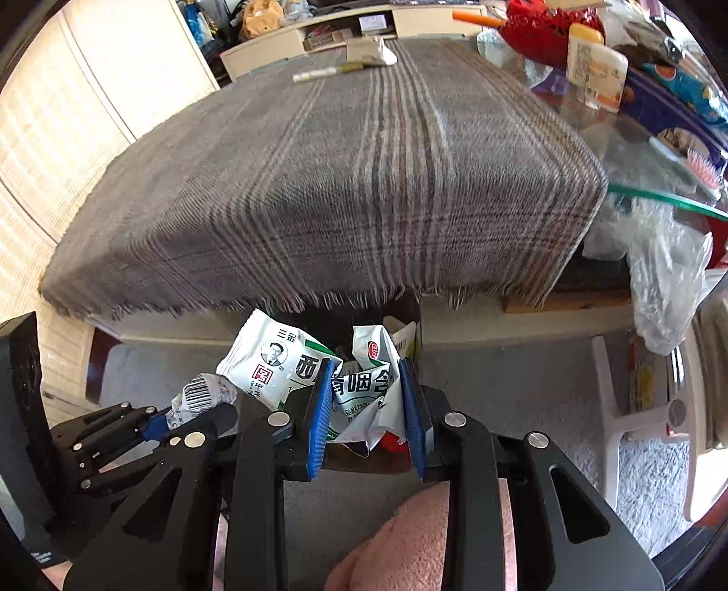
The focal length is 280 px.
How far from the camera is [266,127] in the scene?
0.232m

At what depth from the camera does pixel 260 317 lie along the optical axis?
0.140 m

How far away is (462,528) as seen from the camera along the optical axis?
3.9 cm

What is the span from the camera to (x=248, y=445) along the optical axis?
0.065 metres

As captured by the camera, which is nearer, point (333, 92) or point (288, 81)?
point (333, 92)

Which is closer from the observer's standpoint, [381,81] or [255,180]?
[255,180]

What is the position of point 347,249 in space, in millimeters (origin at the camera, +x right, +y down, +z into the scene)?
(-12, -37, 209)

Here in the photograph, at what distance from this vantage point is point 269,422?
77 mm

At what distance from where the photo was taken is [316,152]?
7.18 inches

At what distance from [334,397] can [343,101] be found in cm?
26.2

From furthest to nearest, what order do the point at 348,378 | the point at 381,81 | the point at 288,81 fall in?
the point at 288,81 → the point at 381,81 → the point at 348,378

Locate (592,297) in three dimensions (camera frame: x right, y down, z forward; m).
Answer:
(0.408, -0.004, 0.375)

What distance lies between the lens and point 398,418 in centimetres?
9.9

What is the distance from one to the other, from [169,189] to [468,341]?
47.4 cm

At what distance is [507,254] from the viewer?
0.200 metres

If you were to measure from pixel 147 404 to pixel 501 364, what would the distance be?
82.7cm

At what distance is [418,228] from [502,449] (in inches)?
5.87

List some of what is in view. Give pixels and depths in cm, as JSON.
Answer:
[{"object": "green-and-white packet", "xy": [364, 387], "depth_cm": 11.1}]
